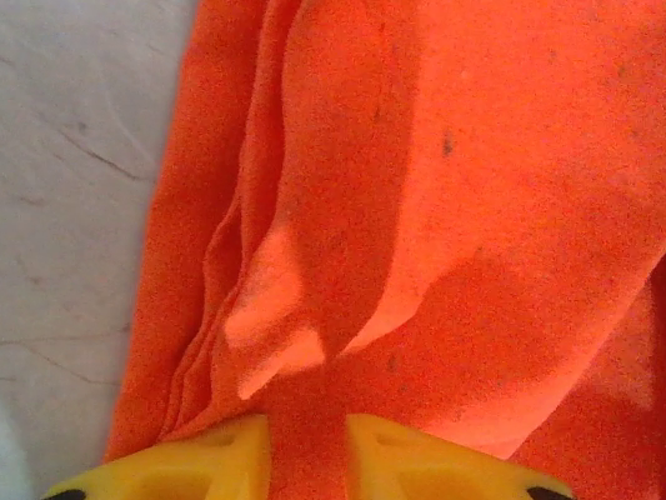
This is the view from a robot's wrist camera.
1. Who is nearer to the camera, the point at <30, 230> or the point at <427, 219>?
the point at <30, 230>
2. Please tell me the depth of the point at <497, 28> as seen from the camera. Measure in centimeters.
9.6 centimeters
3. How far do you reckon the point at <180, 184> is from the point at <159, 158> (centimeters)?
0.5 centimeters
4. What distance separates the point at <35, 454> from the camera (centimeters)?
6.8 centimeters
